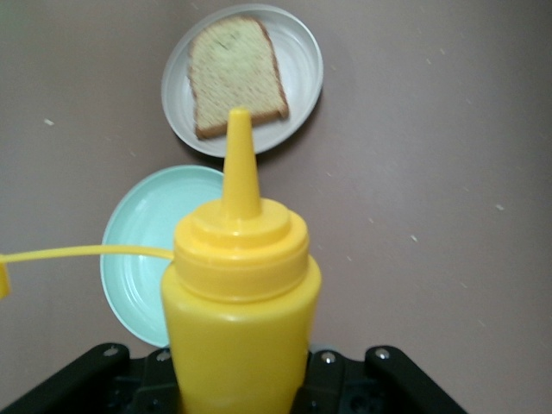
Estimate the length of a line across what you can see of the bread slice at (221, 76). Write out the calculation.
Actual size ≈ 10.8 cm
Opposite edges: (191, 84), (276, 63)
Size in the image = √((276 - 191)² + (84 - 63)²) = 88 px
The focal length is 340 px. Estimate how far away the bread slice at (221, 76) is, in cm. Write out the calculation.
Depth = focal length · actual size / size in the image = 340 · 10.8 / 88 = 41.7 cm
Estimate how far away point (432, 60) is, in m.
0.377
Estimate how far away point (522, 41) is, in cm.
36.0
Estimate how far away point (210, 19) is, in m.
0.427
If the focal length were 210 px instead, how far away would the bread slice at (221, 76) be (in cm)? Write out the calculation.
Depth = focal length · actual size / size in the image = 210 · 10.8 / 88 = 25.8 cm
